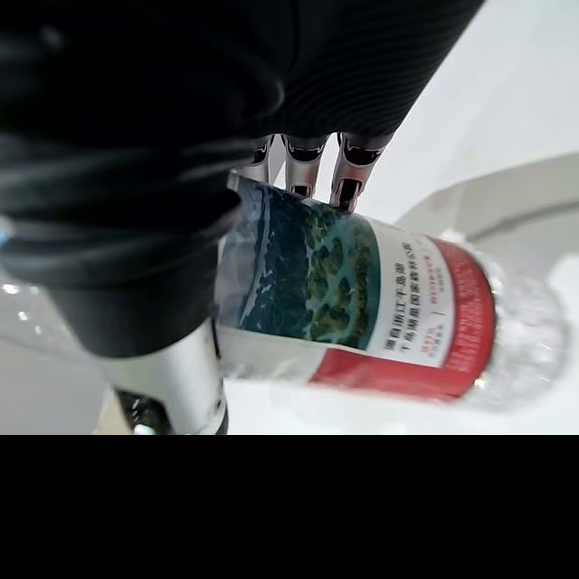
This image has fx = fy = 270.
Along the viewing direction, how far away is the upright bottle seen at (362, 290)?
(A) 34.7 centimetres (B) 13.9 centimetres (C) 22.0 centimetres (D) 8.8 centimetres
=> (D)
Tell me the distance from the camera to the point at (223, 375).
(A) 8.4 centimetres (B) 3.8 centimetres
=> (A)
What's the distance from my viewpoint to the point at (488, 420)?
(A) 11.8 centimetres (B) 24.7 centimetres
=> (A)
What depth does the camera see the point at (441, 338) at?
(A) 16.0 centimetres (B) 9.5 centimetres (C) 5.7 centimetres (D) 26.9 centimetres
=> (B)
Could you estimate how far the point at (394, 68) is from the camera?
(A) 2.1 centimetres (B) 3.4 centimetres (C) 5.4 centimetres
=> (C)
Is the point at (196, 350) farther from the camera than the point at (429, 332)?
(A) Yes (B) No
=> (B)
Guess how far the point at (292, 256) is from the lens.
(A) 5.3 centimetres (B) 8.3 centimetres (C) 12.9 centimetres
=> (B)
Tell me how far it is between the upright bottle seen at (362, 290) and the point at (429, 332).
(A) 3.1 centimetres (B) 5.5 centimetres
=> (A)
